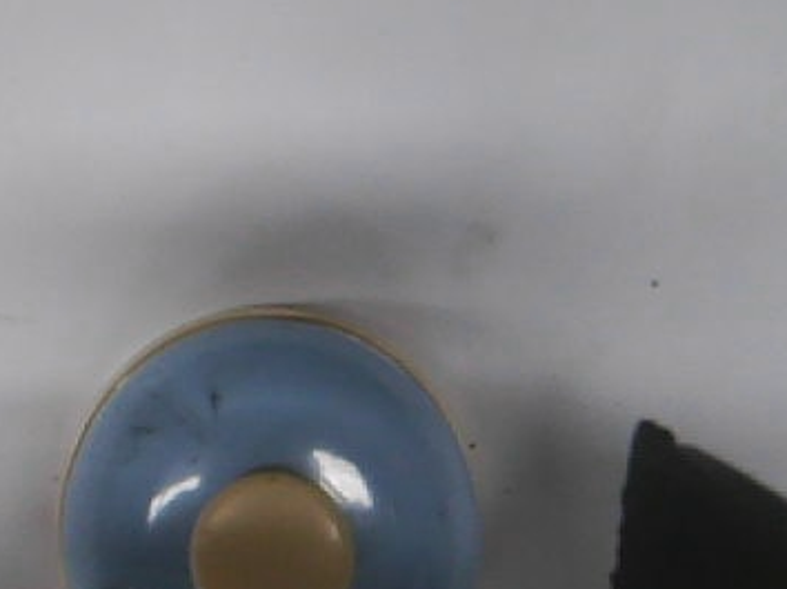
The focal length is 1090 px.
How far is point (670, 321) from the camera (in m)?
0.185
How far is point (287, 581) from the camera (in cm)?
13.6
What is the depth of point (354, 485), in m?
0.141
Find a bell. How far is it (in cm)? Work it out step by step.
Location: (274, 527)
Edges: (64, 560), (472, 492)
Apparent span = sqrt((472 - 64)**2 + (560 - 492)**2) = 414 px
Real span ~ 5.6 cm
Depth = focal length * real span / apparent span = 1090 * 5.6 / 414 = 14.7 cm
